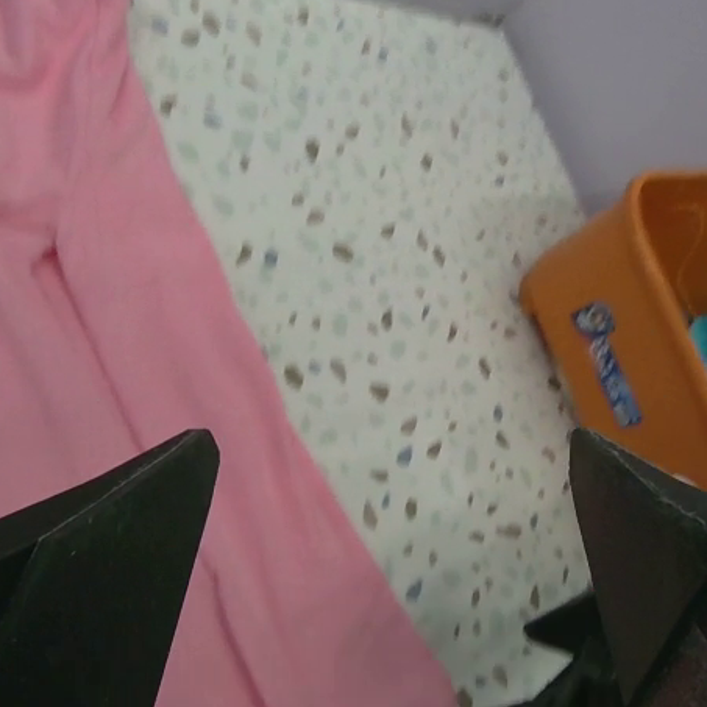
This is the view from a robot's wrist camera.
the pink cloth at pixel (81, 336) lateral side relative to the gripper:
left
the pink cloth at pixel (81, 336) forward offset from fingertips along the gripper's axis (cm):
18
